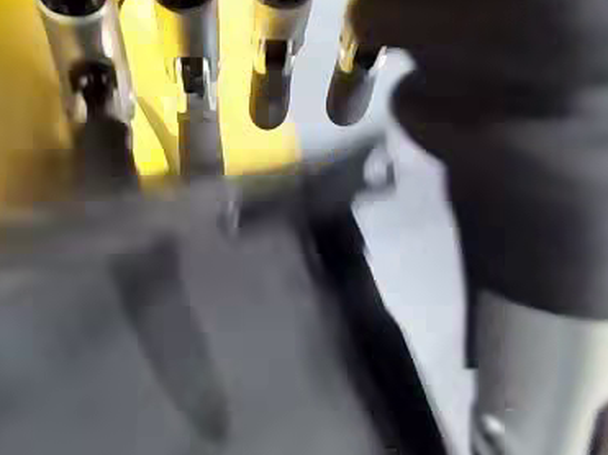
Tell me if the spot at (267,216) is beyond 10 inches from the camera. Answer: no
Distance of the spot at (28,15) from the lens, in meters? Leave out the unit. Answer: 0.142
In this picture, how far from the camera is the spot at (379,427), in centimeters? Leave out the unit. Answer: 15.5
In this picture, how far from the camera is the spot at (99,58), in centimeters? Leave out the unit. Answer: 9.8
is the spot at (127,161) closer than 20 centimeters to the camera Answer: yes
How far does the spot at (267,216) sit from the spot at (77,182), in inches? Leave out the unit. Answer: 2.7
